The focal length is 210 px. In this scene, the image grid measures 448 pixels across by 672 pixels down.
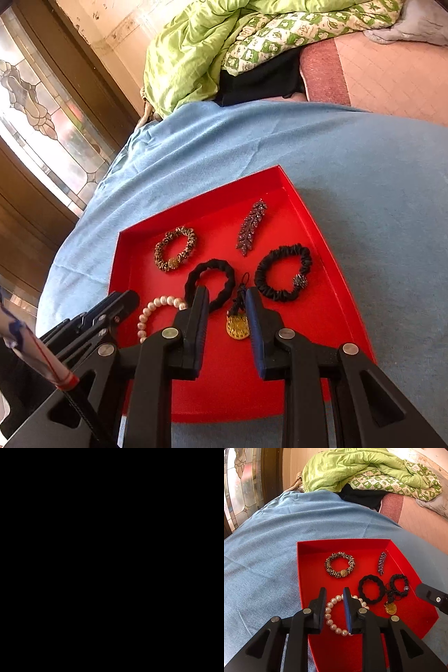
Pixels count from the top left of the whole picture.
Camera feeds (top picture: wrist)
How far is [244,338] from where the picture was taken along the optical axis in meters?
0.163

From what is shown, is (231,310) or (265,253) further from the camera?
(265,253)

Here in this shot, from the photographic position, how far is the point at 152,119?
0.676 meters

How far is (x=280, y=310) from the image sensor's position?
0.554 ft

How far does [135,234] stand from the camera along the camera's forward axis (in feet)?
0.929

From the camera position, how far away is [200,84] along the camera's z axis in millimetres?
476

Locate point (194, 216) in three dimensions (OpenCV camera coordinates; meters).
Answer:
(-0.038, -0.010, 0.275)

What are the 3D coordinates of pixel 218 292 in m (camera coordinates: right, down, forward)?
(-0.005, 0.067, 0.202)

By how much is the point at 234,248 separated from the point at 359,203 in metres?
0.153

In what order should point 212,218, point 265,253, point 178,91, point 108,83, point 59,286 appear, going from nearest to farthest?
point 265,253
point 212,218
point 59,286
point 178,91
point 108,83

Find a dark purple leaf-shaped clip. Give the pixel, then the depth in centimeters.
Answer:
(251,228), 22.8 centimeters

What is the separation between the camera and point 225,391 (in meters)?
0.137

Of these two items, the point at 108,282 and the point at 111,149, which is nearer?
the point at 108,282

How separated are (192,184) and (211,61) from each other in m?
0.380

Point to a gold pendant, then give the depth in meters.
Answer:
(237, 327), 0.168 meters

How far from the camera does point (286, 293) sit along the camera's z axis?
0.550ft

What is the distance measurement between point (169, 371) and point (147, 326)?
0.549 ft

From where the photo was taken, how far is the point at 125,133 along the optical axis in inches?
36.59

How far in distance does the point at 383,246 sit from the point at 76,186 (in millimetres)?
1035
